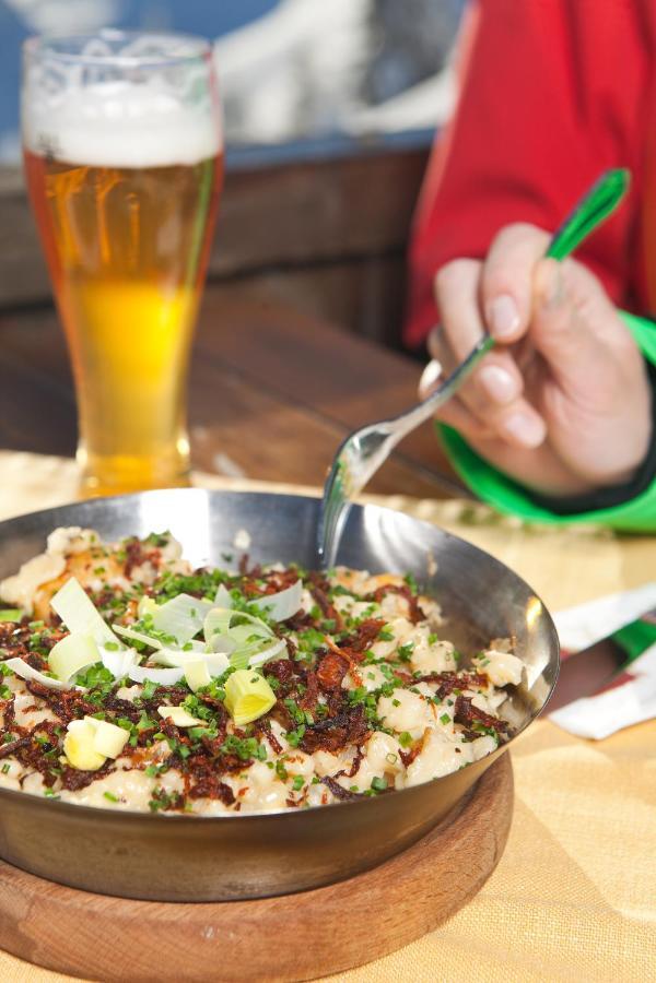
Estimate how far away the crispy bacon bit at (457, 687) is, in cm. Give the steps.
Edges: (435, 692), (487, 679)
Physical size ≈ 1.9 cm
Size in pixels = √((487 - 435)² + (692 - 679)²) = 54 px
Focal length ≈ 2270 px
Distance = focal length × physical size / size in pixels = 2270 × 1.9 / 54 = 79.9 cm
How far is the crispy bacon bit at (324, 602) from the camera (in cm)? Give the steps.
Edges: (312, 573), (341, 630)
Physical size ≈ 2.4 cm
Size in pixels = √((341 - 312)² + (630 - 573)²) = 64 px
Distance = focal length × physical size / size in pixels = 2270 × 2.4 / 64 = 85.1 cm
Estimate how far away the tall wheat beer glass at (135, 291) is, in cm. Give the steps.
Edges: (114, 31), (146, 490)
Physical size ≈ 19.4 cm
Size in pixels = √((146 - 114)² + (490 - 31)²) = 460 px
Distance = focal length × physical size / size in pixels = 2270 × 19.4 / 460 = 95.7 cm
